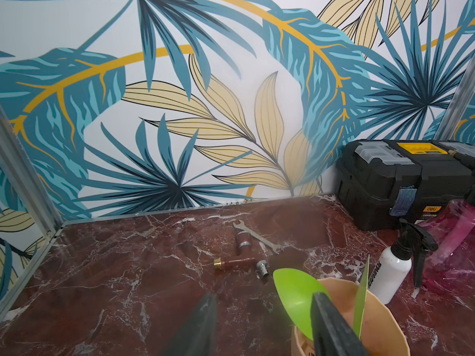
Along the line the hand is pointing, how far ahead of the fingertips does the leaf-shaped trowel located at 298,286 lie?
5.1 in

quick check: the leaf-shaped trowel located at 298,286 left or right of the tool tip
Right

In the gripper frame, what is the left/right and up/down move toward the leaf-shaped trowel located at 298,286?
Right: 1.8 in, down: 6.2 in

